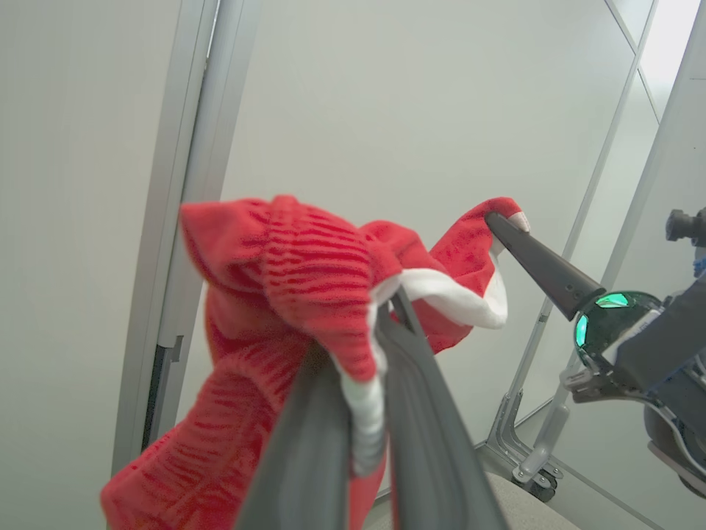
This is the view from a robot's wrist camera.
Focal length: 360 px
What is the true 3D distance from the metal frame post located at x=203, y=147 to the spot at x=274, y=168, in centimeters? Around 7.6 cm, point to point.
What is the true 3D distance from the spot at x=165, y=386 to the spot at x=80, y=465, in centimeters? Around 10.9 cm, point to point.
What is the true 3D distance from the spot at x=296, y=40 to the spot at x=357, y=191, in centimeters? Around 18.8 cm, point to point.
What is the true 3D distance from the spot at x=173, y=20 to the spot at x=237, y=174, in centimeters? Around 14.2 cm, point to point.
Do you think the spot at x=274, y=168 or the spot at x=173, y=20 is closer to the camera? The spot at x=173, y=20, it seems.
